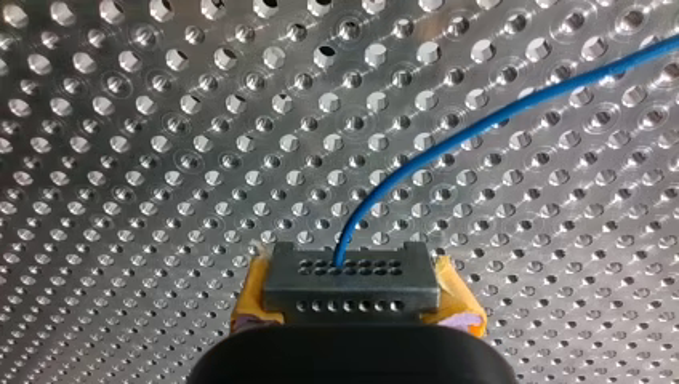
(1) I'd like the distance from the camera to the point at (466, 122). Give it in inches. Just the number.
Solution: 8.0
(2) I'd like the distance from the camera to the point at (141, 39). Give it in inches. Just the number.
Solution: 7.5
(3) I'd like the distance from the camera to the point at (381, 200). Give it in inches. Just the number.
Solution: 9.3
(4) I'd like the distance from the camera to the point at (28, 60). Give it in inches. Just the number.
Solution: 7.9
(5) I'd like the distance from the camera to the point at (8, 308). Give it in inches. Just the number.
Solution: 12.8
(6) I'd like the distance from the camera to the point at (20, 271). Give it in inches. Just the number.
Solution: 11.7
